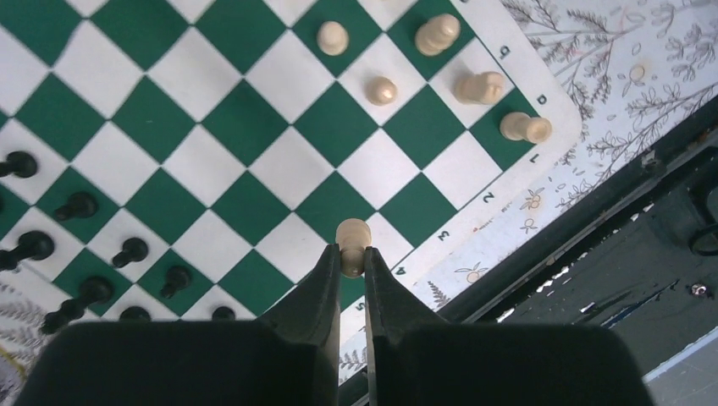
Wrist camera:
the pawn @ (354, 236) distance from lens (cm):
15.0
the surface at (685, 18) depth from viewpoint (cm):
20.9
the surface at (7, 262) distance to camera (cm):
20.0
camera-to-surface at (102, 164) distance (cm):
21.3
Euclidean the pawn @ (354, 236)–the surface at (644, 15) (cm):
21.4
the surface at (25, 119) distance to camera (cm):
20.3
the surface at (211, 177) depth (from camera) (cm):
21.8
